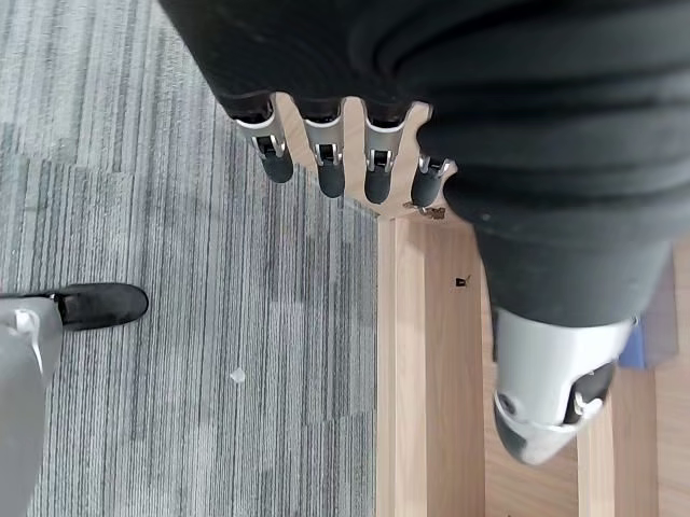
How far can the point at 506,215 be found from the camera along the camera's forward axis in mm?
62

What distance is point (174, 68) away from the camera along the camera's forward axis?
0.578m

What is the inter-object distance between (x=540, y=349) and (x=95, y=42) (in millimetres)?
728

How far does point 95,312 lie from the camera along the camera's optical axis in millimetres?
487

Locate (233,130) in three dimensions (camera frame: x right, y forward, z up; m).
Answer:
(-0.224, 0.632, 0.275)

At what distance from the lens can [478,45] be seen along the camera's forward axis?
50mm

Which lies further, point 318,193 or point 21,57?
point 318,193

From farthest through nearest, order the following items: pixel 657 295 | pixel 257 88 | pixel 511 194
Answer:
1. pixel 657 295
2. pixel 257 88
3. pixel 511 194

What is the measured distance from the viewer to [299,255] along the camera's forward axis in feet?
2.308

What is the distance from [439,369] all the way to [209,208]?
0.643 metres

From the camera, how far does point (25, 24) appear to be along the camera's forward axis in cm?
46.6

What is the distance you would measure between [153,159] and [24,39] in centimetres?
22.1

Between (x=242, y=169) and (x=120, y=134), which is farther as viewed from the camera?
(x=242, y=169)

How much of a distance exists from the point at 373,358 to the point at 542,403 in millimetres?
751

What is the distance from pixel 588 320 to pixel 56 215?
0.638 metres

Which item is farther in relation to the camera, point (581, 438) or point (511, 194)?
point (581, 438)

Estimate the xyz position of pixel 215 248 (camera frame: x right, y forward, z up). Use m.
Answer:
(-0.247, 0.604, 0.052)

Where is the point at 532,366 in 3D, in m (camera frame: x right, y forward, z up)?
(0.041, 0.078, -0.021)

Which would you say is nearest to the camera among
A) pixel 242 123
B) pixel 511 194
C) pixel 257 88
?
pixel 511 194

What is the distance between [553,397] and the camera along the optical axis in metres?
0.079

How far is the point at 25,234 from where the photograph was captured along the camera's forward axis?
46.3cm

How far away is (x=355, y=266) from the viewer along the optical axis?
2.594ft
